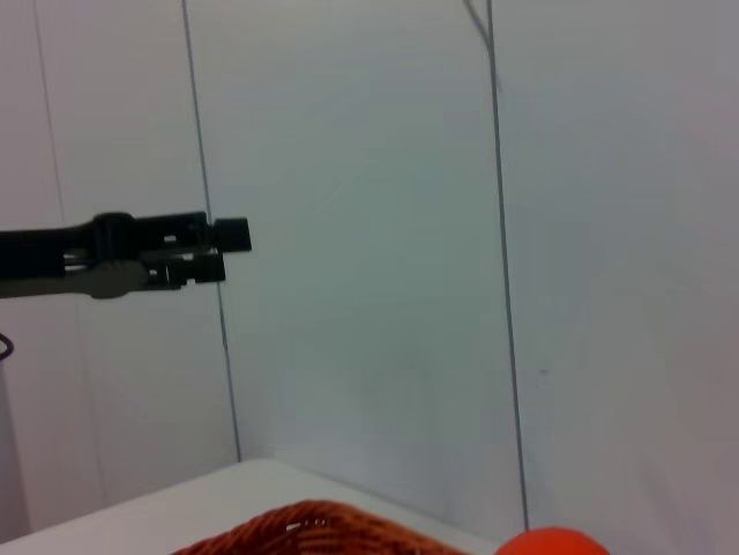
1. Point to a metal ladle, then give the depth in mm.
not in frame
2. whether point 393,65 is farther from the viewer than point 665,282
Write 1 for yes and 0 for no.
1
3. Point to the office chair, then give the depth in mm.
not found
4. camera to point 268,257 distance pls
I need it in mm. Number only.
680
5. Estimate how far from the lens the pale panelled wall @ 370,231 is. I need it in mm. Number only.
582
